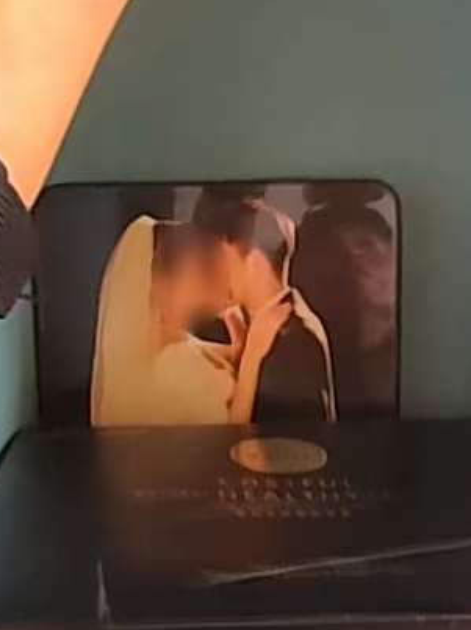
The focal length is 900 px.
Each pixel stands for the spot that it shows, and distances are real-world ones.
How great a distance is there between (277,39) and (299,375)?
23.8 centimetres

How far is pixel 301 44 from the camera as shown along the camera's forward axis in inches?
25.35

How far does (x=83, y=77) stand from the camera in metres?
0.21

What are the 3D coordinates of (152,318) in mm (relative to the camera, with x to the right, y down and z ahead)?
(-57, 3, 620)

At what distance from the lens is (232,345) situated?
2.021 ft

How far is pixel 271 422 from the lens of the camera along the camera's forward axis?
0.62 meters

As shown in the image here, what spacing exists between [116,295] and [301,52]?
219mm

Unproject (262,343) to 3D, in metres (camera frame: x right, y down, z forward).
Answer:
(0.018, 0.020, 0.615)

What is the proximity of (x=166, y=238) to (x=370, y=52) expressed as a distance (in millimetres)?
202

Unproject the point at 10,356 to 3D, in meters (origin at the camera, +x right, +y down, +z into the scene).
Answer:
(-0.142, 0.026, 0.567)

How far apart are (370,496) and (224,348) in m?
0.14

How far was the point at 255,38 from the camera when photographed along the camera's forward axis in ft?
2.09

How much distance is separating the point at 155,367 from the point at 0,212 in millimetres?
434

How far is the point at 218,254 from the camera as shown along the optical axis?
60.9cm

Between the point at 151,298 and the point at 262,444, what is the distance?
0.419ft

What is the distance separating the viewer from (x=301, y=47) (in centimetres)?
64.5

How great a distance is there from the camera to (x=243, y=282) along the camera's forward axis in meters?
0.61

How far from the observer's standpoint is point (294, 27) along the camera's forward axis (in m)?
0.64
